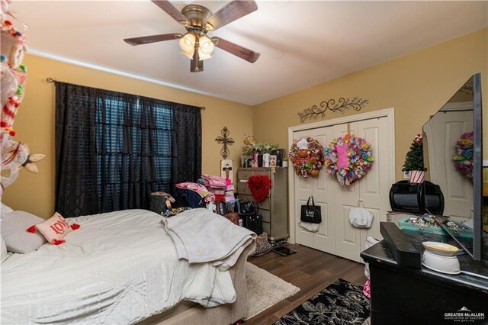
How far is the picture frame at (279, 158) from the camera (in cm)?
368.6
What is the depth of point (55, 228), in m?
1.621
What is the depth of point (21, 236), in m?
1.450
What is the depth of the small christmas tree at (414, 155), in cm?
211.5
